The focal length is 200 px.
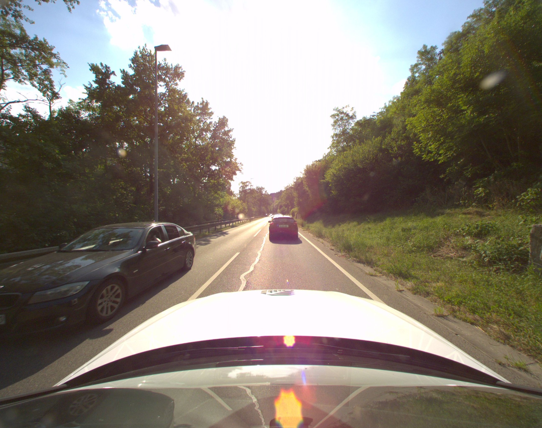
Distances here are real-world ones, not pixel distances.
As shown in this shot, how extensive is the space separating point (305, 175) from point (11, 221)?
947 inches

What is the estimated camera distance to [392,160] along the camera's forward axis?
12.3 meters

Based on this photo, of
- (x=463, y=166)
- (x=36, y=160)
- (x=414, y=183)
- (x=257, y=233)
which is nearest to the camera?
(x=36, y=160)

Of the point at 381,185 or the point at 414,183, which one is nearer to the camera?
the point at 414,183

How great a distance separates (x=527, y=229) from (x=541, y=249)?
0.42 metres

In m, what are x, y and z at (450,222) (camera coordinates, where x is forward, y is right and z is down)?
(6.88, 5.97, 0.34)

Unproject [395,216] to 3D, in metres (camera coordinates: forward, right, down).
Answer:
(11.14, 6.61, 0.19)

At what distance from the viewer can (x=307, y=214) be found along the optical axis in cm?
3483

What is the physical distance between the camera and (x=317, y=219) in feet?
82.8

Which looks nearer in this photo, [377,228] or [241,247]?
[241,247]

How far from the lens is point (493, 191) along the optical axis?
279 inches

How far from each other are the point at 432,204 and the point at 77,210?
18.2 m

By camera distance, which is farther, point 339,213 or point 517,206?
point 339,213

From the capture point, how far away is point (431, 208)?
946cm

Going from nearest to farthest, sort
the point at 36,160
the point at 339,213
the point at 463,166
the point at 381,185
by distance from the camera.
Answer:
the point at 36,160 → the point at 463,166 → the point at 381,185 → the point at 339,213

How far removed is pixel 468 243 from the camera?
5.17 m

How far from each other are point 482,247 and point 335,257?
3647 millimetres

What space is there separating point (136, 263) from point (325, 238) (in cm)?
997

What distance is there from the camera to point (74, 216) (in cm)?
924

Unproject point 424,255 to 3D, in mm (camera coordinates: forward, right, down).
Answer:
(5904, 4348, 1224)

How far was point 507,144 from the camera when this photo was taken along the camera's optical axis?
7.10 metres

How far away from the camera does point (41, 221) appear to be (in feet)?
27.5

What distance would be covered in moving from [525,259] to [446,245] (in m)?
2.00
